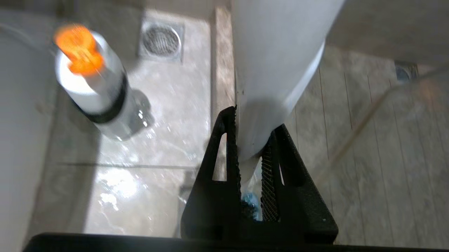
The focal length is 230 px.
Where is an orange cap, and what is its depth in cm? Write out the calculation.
Position in the image: (75, 42)
Opposite edges: (67, 56), (95, 41)
Apparent span = sqrt((95 - 67)^2 + (56 - 41)^2) = 32 px
True span: about 2.7 cm
Depth = focal length * true span / apparent span = 230 * 2.7 / 32 = 19.4 cm
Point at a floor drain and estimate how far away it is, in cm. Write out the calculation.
Position in the image: (161, 39)
Opposite edges: (142, 41), (179, 41)
Apparent span = 179 - 142 = 37 px
True span: about 8.1 cm
Depth = focal length * true span / apparent span = 230 * 8.1 / 37 = 50.4 cm
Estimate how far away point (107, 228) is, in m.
0.391
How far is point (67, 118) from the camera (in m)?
0.421
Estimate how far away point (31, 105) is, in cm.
41.0
